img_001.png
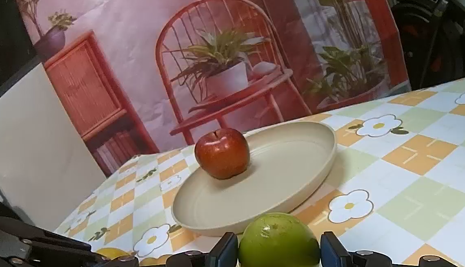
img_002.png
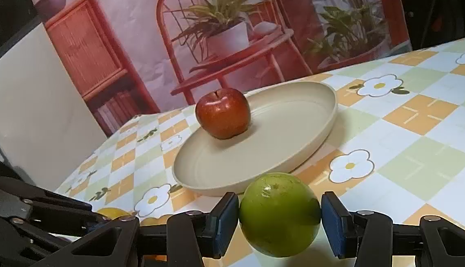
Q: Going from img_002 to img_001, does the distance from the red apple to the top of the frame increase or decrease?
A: Increase.
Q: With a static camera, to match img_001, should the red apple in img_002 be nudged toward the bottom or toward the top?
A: Toward the bottom.
